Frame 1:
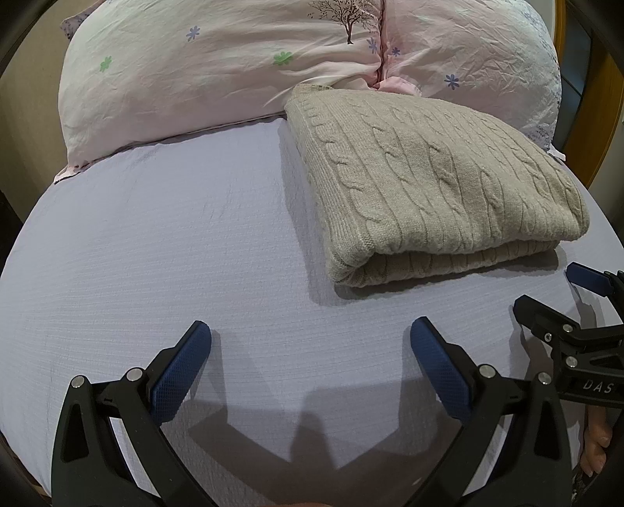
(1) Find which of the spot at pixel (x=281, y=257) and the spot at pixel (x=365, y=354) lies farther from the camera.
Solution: The spot at pixel (x=281, y=257).
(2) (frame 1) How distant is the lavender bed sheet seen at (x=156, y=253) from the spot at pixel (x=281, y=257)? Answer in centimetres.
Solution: 8.9 centimetres.
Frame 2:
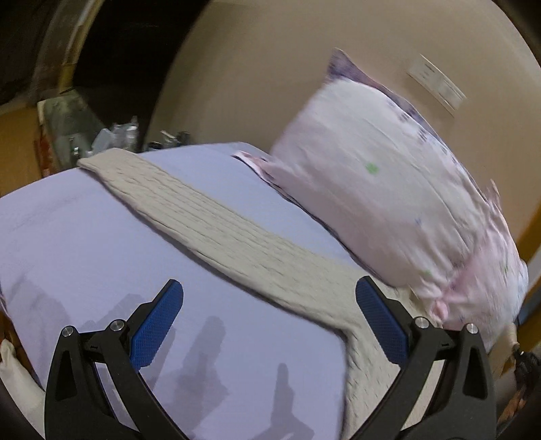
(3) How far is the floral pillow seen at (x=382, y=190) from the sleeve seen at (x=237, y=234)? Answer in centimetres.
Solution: 27.7 centimetres.
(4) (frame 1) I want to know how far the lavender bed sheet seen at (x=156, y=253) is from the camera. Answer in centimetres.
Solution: 14.2 centimetres.
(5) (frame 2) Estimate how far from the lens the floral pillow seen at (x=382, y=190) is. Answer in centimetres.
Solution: 34.4 centimetres.
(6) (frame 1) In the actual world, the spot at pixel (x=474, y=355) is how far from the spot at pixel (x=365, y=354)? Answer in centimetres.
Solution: 6.3 centimetres.
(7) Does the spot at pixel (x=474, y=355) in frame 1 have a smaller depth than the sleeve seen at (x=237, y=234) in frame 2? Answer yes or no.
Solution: Yes.
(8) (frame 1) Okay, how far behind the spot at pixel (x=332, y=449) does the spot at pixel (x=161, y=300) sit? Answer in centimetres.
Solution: 4.1 centimetres.
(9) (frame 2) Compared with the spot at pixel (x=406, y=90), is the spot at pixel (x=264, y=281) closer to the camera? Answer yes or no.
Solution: Yes.
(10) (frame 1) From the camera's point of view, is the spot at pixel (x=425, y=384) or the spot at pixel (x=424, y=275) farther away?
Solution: The spot at pixel (x=424, y=275).
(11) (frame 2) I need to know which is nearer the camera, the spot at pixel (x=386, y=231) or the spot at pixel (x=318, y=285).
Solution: The spot at pixel (x=318, y=285).
